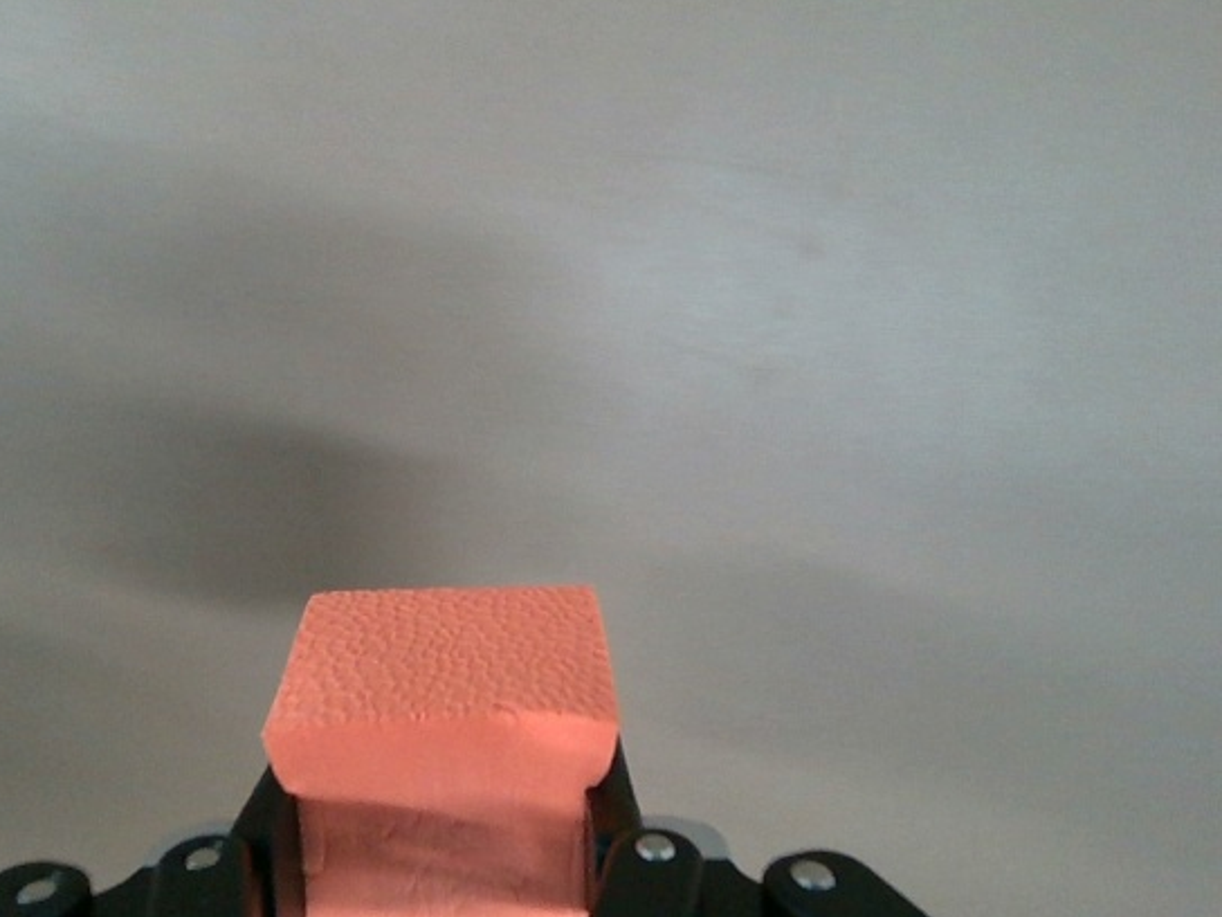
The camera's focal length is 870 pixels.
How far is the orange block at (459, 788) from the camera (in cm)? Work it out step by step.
True span ~ 4.7 cm
Endpoints: (288, 788), (585, 788)
Apparent span = 585 - 288 = 297 px
Distance = focal length * true span / apparent span = 870 * 4.7 / 297 = 13.8 cm
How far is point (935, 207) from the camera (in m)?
0.294
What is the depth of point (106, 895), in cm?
11.4
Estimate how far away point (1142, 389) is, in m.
0.307
